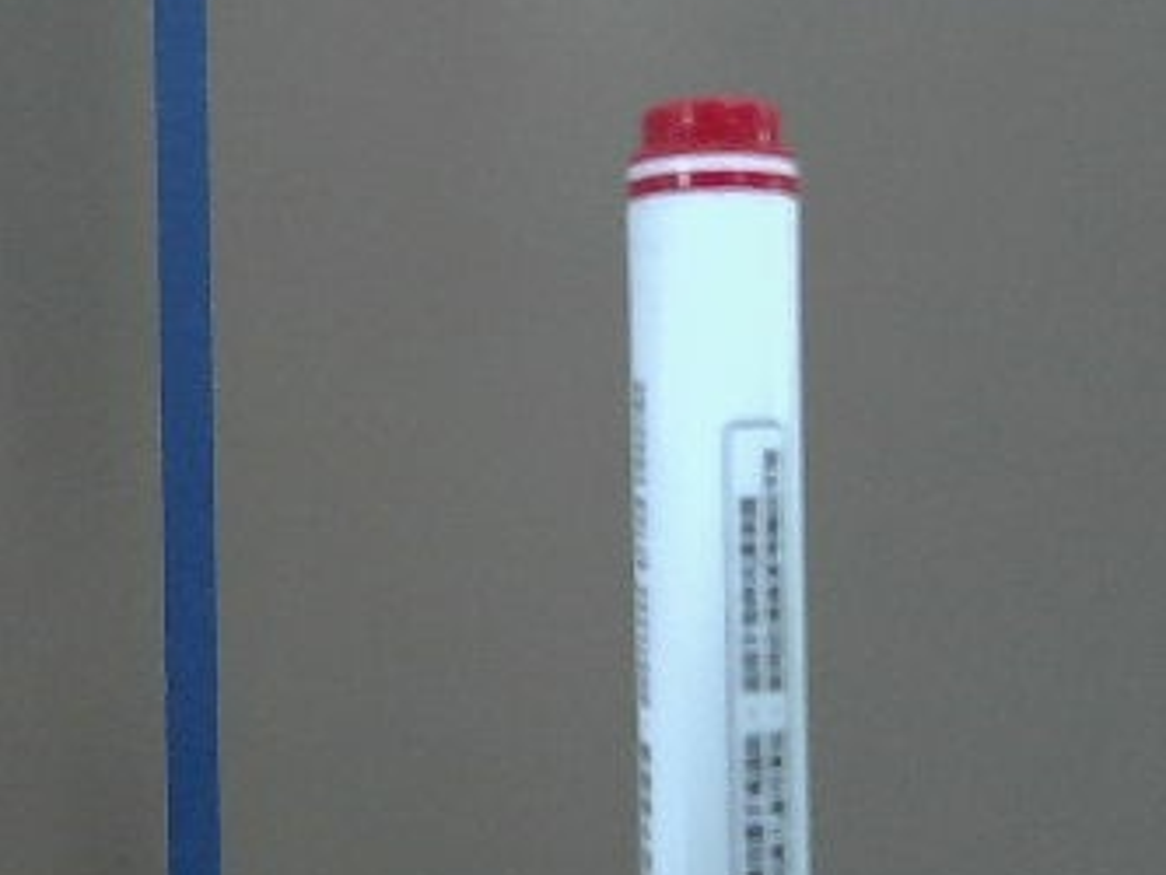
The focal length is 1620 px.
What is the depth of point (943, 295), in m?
0.328
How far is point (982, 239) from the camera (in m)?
0.328
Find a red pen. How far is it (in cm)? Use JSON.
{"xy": [719, 670], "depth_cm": 13.2}
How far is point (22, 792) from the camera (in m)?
0.319
